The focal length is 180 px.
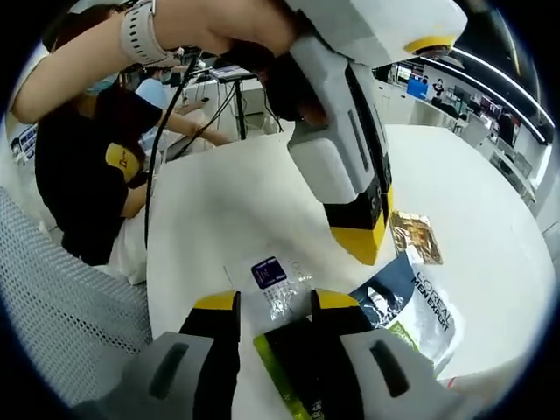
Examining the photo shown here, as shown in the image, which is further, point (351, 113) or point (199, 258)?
point (199, 258)

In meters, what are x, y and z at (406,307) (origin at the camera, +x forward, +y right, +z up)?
(0.102, 0.100, -0.075)

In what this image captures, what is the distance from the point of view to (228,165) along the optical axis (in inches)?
9.50

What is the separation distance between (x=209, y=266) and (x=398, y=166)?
29.6cm

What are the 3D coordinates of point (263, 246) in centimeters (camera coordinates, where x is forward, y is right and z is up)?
(15.3, -1.1, -3.0)

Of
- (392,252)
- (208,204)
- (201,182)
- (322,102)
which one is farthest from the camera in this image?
(201,182)

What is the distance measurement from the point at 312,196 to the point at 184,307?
162mm

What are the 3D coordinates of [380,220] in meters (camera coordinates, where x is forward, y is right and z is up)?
(0.088, 0.055, -0.005)

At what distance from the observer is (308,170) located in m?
0.070

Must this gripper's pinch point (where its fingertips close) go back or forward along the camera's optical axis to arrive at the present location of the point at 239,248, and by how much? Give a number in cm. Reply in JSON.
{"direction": "forward", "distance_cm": 2.4}

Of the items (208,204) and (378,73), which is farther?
(378,73)

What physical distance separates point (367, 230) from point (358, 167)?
34 mm

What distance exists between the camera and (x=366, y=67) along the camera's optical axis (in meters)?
0.080

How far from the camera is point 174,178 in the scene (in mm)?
229

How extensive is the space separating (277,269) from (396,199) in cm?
16.6

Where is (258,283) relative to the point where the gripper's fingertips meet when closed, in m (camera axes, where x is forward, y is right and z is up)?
(0.001, -0.025, 0.001)

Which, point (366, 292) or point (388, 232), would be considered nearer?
point (366, 292)

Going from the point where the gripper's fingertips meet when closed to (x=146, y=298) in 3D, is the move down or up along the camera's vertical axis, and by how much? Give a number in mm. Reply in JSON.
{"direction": "down", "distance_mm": 22}

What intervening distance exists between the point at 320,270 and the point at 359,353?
0.307 feet

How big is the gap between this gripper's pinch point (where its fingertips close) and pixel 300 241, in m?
0.041

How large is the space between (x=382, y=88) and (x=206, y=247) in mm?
2837

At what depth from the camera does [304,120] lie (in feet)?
0.226

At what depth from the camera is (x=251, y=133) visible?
1.899 m

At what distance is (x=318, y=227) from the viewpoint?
6.50 inches

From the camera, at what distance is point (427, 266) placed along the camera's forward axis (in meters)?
0.127

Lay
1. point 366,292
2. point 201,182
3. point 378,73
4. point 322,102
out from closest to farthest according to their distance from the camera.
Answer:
point 322,102
point 366,292
point 201,182
point 378,73

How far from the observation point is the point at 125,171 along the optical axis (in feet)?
1.096
